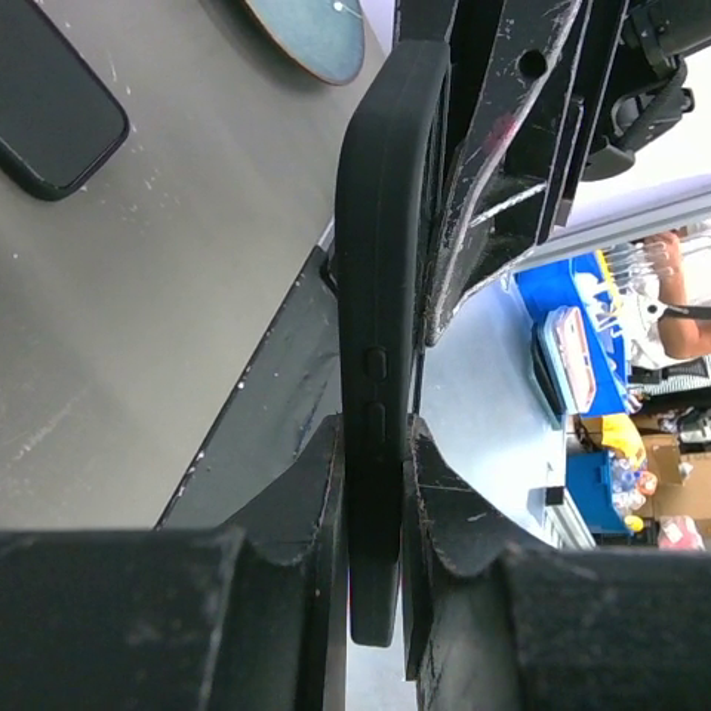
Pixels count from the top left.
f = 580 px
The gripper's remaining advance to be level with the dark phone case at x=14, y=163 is 142 mm.
